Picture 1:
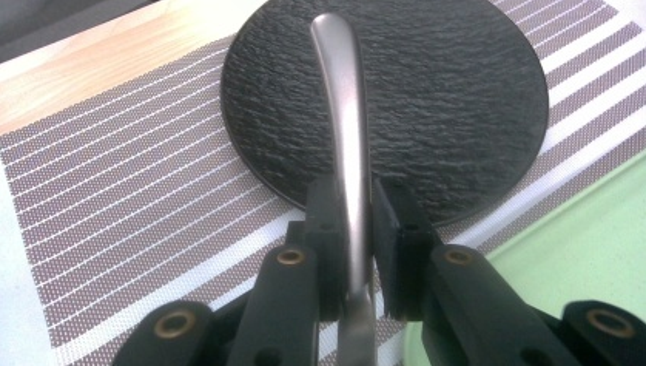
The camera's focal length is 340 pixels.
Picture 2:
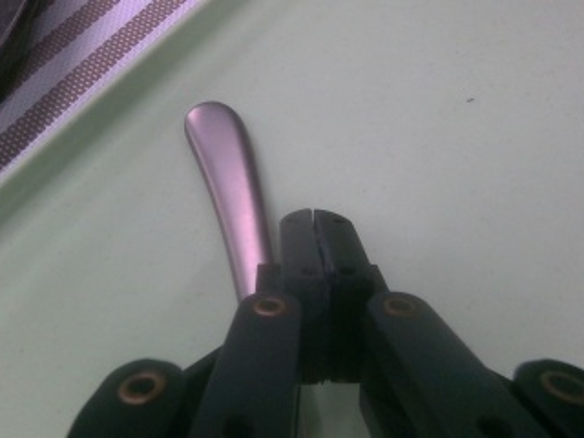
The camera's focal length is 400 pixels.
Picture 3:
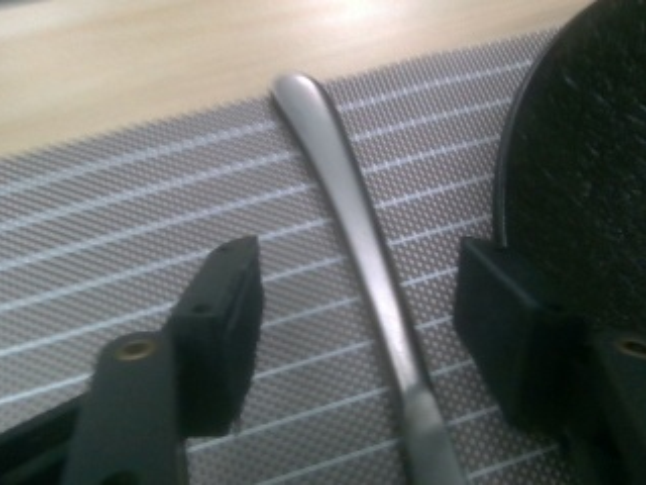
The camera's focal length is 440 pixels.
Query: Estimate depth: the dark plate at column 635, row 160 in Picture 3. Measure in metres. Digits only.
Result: 0.123
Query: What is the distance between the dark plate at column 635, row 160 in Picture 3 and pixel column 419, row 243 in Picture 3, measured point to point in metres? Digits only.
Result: 0.064
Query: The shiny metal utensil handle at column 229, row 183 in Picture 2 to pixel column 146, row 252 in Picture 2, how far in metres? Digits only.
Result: 0.032
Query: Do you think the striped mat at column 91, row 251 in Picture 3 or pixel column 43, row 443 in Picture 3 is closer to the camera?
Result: pixel column 43, row 443 in Picture 3
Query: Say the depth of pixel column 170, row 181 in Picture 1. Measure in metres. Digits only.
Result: 0.213
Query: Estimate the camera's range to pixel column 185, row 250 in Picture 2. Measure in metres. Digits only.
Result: 0.117
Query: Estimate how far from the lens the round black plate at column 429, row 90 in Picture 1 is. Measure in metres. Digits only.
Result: 0.224
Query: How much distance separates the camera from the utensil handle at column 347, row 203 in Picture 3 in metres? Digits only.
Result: 0.132
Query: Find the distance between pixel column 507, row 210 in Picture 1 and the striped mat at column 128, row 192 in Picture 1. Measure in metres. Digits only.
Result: 0.235
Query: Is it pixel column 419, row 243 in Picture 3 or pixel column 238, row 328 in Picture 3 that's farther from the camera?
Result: pixel column 419, row 243 in Picture 3
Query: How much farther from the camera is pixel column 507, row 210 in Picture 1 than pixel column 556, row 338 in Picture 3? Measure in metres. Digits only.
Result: 0.132
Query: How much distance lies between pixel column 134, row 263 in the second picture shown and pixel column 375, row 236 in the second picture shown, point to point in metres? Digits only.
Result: 0.072
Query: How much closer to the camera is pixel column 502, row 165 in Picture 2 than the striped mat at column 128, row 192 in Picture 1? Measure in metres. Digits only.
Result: 0.081
